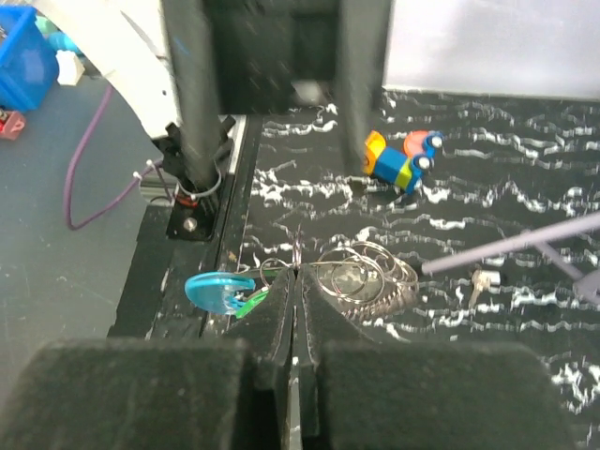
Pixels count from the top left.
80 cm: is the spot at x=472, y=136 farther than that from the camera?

no

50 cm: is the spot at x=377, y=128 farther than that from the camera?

yes

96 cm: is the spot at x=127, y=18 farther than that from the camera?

no

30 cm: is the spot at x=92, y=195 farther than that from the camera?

yes

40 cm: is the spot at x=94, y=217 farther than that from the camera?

yes

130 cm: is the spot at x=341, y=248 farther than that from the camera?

no

